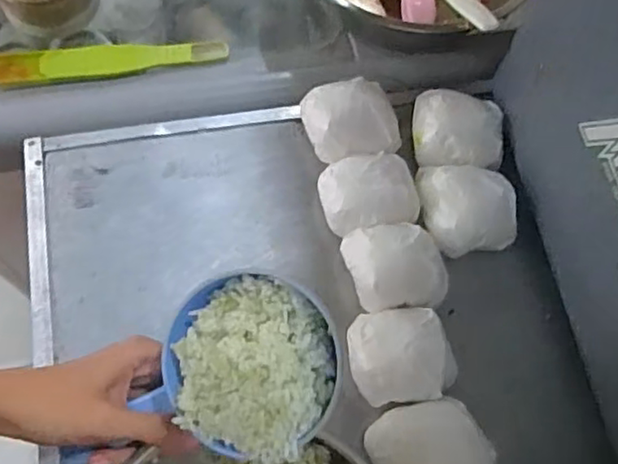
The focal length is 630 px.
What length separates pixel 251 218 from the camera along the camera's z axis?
1.813 ft

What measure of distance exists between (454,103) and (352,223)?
141 millimetres

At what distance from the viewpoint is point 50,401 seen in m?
0.38

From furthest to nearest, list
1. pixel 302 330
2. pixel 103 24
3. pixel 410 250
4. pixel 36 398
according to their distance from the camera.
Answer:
pixel 103 24, pixel 410 250, pixel 36 398, pixel 302 330

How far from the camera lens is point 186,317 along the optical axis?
347 millimetres

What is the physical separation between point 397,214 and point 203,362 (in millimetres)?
236

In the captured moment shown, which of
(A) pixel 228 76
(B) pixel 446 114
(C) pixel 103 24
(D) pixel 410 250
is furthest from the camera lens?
(C) pixel 103 24

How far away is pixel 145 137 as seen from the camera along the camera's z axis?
567 millimetres

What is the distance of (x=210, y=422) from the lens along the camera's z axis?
0.34 metres

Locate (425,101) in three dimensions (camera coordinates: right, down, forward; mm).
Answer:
(104, -117, 559)

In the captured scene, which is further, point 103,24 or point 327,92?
point 103,24

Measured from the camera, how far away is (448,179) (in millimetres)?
519

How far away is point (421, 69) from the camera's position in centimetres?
61.0

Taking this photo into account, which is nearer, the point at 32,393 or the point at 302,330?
the point at 302,330

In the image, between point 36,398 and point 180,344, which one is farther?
point 36,398

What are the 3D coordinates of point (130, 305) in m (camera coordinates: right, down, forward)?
(-0.144, 0.059, 0.516)

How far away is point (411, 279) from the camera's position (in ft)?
1.58

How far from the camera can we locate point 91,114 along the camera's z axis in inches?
22.52

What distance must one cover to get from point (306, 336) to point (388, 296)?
6.53 inches

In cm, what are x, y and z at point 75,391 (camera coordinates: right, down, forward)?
(-13.8, 9.4, 37.9)

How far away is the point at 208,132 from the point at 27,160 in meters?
0.15

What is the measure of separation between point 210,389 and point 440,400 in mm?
209

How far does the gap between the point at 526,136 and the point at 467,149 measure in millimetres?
52
